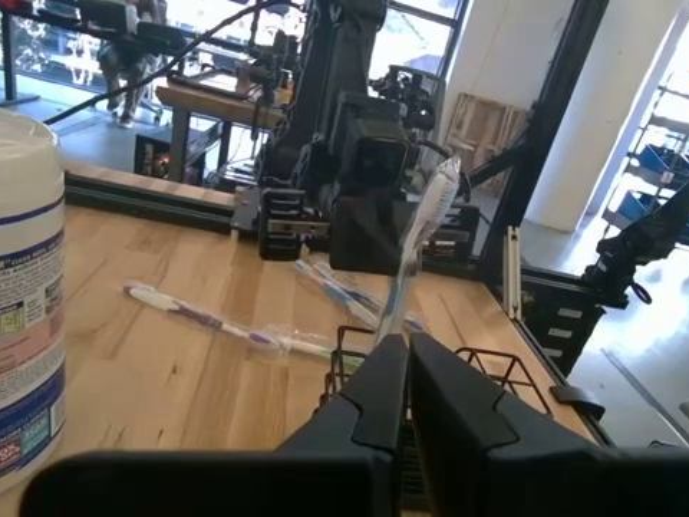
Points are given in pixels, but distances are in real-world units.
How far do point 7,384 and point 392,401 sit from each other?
0.888 feet

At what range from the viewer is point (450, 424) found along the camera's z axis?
0.07m

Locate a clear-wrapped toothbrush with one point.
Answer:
(424,229)

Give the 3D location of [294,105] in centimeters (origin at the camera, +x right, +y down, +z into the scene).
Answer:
(-6.4, -19.9, 61.0)

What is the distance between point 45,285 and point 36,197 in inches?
2.03

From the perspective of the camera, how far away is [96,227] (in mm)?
633

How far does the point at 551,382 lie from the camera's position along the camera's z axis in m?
0.54

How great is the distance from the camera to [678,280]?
4.05m

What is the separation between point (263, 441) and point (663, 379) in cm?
272.0

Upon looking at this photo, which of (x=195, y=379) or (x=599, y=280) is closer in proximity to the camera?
(x=195, y=379)

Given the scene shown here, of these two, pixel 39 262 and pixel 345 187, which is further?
pixel 345 187

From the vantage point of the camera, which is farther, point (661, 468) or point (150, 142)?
point (150, 142)

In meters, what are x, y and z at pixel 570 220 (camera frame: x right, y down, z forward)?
(2.041, -0.343, 4.083)

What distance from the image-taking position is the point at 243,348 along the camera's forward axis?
18.51 inches

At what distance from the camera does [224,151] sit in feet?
9.46

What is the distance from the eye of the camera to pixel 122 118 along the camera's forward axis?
381.9cm

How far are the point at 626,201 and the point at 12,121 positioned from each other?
14.983 feet

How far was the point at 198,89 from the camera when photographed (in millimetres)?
1888
